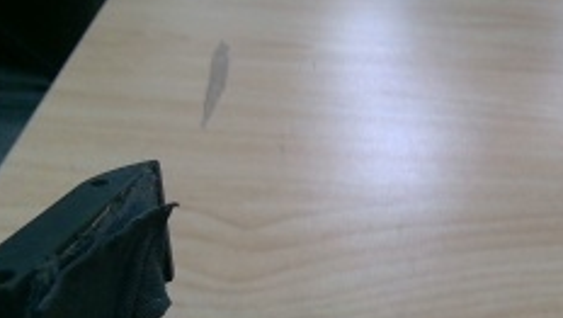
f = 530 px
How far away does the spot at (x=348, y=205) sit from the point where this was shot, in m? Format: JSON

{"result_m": 0.208}

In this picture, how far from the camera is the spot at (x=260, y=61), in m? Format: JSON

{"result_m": 0.306}

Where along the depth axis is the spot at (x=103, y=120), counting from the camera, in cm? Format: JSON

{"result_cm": 25.0}

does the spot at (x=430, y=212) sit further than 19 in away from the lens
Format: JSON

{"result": false}

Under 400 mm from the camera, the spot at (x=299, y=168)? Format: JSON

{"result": true}

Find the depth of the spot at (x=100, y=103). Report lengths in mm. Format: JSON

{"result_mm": 261}

